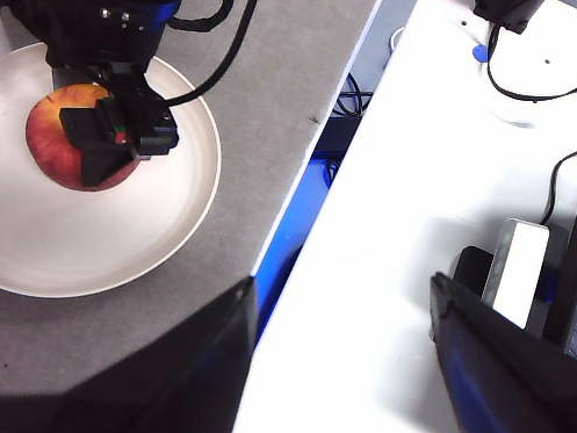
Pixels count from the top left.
Should the hand be moved left or right to match up with the cream yellow plate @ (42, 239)?
A: left
B: right
=> A: left
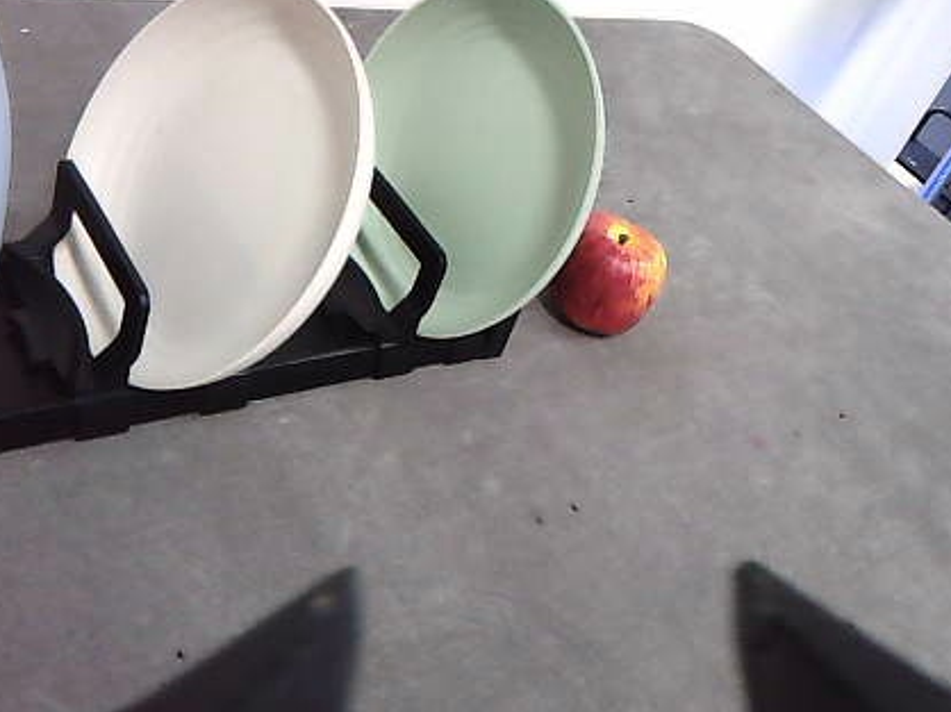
Should the hand be moved left or right to match up with the black plate rack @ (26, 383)?
A: right
B: left
=> B: left
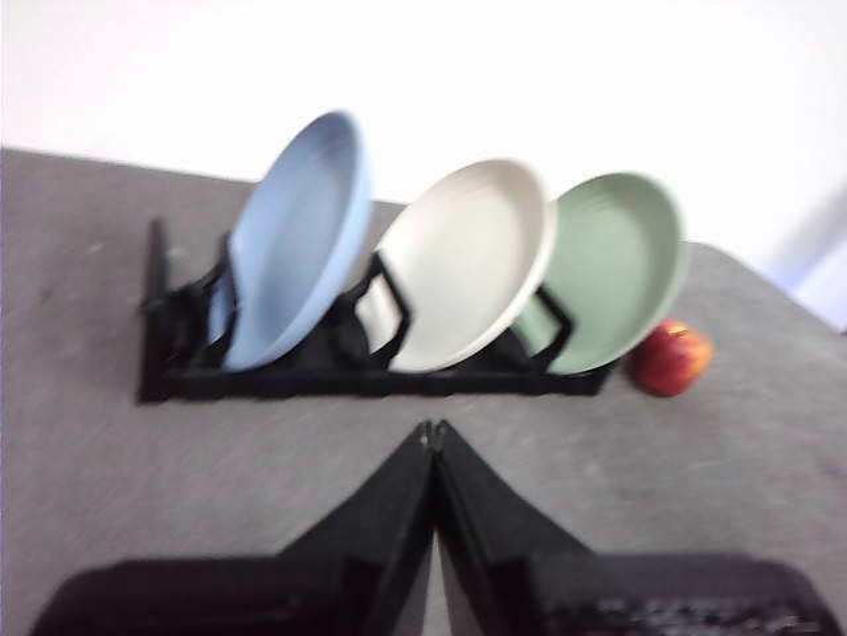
Should the hand be moved left or right to match up with the black plate rack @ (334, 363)?
A: right
B: left
=> B: left
